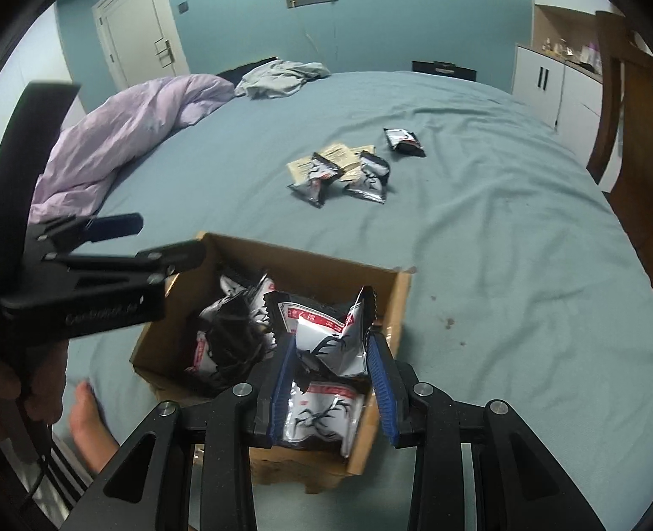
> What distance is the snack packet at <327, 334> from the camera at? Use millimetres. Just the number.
112
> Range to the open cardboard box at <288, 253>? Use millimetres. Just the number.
196
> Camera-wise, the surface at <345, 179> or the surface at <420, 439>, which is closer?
surface at <420, 439>
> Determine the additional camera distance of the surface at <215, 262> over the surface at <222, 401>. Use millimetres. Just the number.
157
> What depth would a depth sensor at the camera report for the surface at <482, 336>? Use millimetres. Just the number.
195
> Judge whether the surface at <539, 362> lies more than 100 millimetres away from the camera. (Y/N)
Y
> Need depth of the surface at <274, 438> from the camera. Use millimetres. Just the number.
63
